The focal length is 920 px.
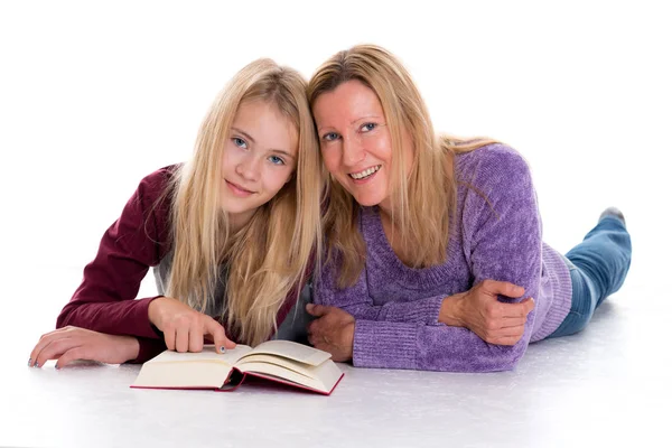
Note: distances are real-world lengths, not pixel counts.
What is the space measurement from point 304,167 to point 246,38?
2225 millimetres

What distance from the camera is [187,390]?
2.25m

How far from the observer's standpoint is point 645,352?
287 cm

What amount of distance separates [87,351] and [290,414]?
677 millimetres

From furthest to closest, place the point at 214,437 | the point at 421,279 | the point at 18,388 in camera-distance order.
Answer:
the point at 421,279 > the point at 18,388 > the point at 214,437

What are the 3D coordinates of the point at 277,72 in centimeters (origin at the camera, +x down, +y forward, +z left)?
(-43, 261, 17)

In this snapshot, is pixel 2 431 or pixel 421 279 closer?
pixel 2 431

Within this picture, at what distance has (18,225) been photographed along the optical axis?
4961 millimetres

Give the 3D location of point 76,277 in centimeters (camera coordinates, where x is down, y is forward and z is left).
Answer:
(26, 442, 125)

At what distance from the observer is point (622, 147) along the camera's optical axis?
501 centimetres

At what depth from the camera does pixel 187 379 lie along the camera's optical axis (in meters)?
2.25

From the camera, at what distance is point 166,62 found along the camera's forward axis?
4703mm

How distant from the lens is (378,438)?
194 centimetres

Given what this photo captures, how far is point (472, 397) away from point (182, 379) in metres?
0.72

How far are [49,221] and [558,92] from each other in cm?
280

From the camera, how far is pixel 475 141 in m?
2.70

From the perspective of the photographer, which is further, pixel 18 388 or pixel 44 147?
pixel 44 147

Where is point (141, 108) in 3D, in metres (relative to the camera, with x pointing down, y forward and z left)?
(-0.60, 4.77, 1.01)

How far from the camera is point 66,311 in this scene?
259 centimetres

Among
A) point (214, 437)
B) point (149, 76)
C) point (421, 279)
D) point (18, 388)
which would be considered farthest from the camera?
point (149, 76)

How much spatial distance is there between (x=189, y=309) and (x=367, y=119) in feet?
2.30

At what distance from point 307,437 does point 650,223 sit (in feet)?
12.1

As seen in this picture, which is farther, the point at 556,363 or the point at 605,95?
the point at 605,95
